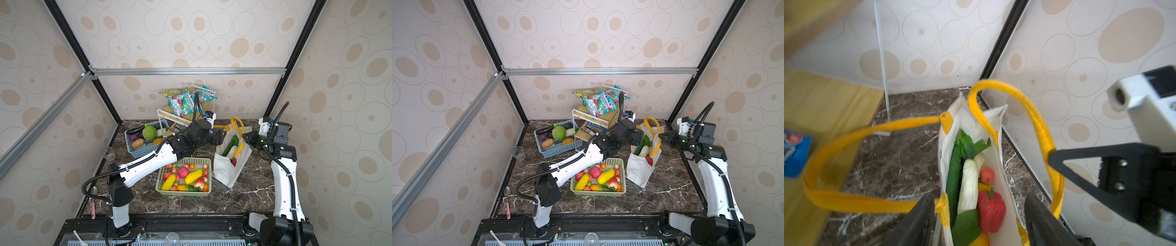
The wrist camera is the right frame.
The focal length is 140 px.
To touch the red pepper @ [990, 210], the robot must shift its gripper three centimetres to the right, twenty centimetres down and twelve centimetres forward.
The lateral move that lines the hand up with the small red fruit @ [987, 174] is three centimetres to the right.
Relative to the gripper, the white vegetable @ [968, 185] is on the left.
Horizontally, the cucumber @ [953, 174] is offset from the gripper to the left.
The small red fruit @ [987, 174] sits thirty-seven centimetres from the camera.
